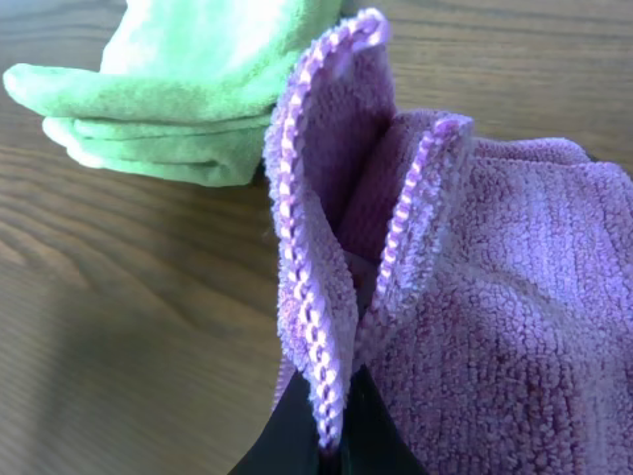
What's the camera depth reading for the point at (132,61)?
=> ~0.254 meters.
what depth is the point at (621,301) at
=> ~0.144 meters.
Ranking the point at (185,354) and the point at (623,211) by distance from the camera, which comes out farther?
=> The point at (185,354).
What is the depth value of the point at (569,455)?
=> ~0.123 meters.
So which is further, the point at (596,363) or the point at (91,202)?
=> The point at (91,202).
